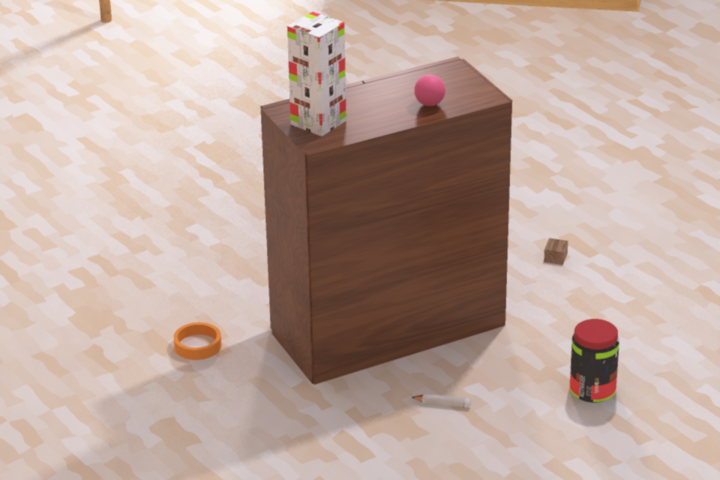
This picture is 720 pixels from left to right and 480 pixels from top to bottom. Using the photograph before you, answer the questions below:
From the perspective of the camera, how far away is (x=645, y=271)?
13.636ft

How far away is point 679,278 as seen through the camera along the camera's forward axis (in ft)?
13.564

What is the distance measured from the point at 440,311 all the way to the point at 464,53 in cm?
121.1

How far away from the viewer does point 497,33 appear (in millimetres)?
5049

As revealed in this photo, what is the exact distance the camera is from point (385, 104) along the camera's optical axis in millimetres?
3730

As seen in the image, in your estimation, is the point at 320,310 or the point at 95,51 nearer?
the point at 320,310

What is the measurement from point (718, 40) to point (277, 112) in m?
1.668

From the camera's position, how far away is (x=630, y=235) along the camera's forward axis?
4.270 m

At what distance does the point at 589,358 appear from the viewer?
147.05 inches

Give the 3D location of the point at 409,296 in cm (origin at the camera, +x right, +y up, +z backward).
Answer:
(9.4, -10.6, -385.3)

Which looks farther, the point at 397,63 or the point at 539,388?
the point at 397,63

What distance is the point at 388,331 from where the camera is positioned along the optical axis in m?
3.872

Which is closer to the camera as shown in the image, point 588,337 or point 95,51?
point 588,337

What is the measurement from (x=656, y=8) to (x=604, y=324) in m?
1.595

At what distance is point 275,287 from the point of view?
390.2 cm

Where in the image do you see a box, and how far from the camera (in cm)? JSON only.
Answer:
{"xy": [316, 73], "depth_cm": 357.0}

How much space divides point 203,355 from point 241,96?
3.409ft

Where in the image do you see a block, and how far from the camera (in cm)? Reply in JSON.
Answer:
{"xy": [556, 251], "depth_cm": 416.9}

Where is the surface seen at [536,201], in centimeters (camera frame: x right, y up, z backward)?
(37.8, 8.3, -438.9)
